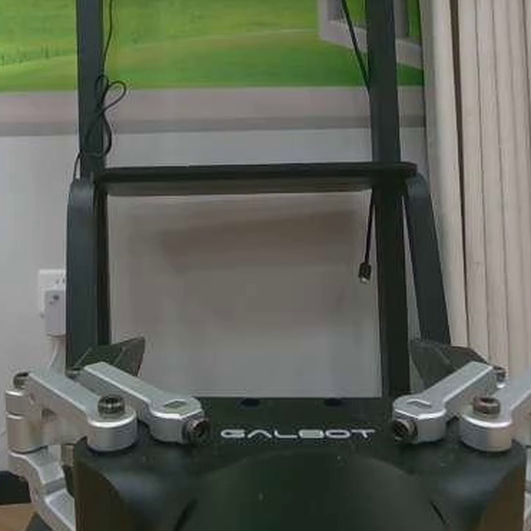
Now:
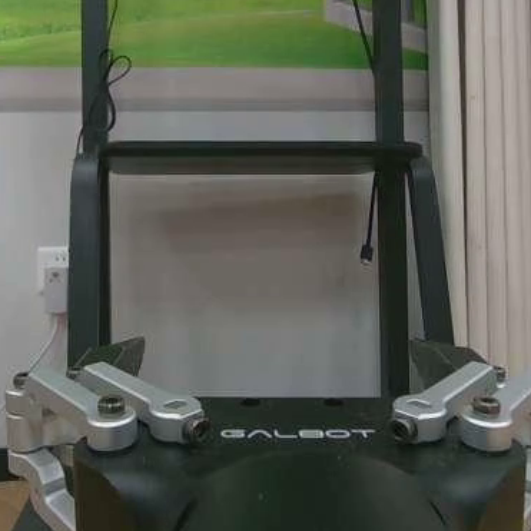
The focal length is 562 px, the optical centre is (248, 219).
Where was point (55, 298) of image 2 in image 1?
[54, 320]
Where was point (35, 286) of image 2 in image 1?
[35, 308]
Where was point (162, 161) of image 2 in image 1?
[158, 184]
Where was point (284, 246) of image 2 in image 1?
[283, 265]
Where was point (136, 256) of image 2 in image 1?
[136, 277]
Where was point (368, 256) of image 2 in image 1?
[366, 275]
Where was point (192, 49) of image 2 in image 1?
[188, 70]
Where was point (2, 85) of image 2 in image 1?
[1, 110]
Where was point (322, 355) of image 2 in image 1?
[323, 373]
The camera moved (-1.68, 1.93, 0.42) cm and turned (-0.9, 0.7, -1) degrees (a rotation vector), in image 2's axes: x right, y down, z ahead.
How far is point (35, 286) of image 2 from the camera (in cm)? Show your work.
Same point in image 1: (35, 308)
Lens distortion: small
With the camera's turn undone = (35, 308) rotated by (0.9, -0.7, 1) degrees = (26, 296)
Shift in y = 296 - 286 = 10 px
Pixels from centre = 296 - 219 = 77 px
Depth = (focal length * move down - pixels from centre * move ahead) / shift = (562 * 1.93 - 77 * 0.42) / 10 = (1084.66 - 32.34) / 10 = 1052.32 / 10 = 105.2 cm
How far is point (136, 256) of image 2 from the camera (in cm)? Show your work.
Same point in image 1: (136, 277)
Lens distortion: small
With the camera's turn undone = (136, 277) rotated by (0.9, -0.7, 1) degrees = (128, 266)
Shift in y = 266 - 256 = 10 px
Pixels from centre = 266 - 219 = 47 px
Depth = (focal length * move down - pixels from centre * move ahead) / shift = (562 * 1.93 - 47 * 0.42) / 10 = (1084.66 - 19.74) / 10 = 1064.92 / 10 = 106.5 cm
